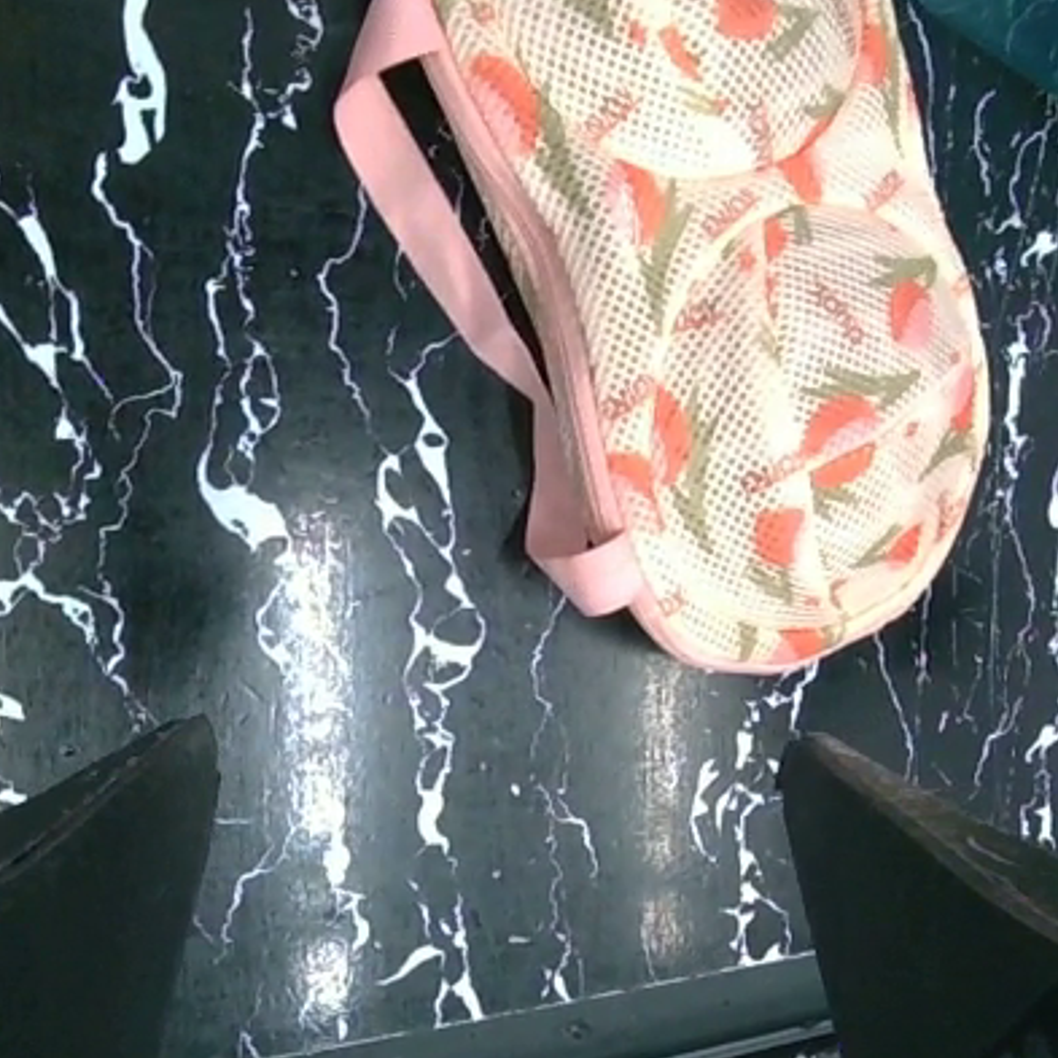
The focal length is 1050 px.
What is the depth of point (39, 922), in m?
0.092
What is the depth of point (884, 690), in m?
0.421
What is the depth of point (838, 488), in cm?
33.4
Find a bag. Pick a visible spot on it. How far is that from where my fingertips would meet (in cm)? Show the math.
Where the fingertips would meet: pixel (504, 746), depth ≈ 14.9 cm
Bag: pixel (685, 127), depth ≈ 31.2 cm
Forward = object depth - fingertip depth = 31.2 - 14.9 = 16.3 cm
Right of the fingertips ≈ 5.2 cm
Down from the fingertips ≈ -16.3 cm
Straight-line distance = √(forward² + right² + down²) = √(16.3² + 5.2² + (-16.3)²) = 23.6 cm
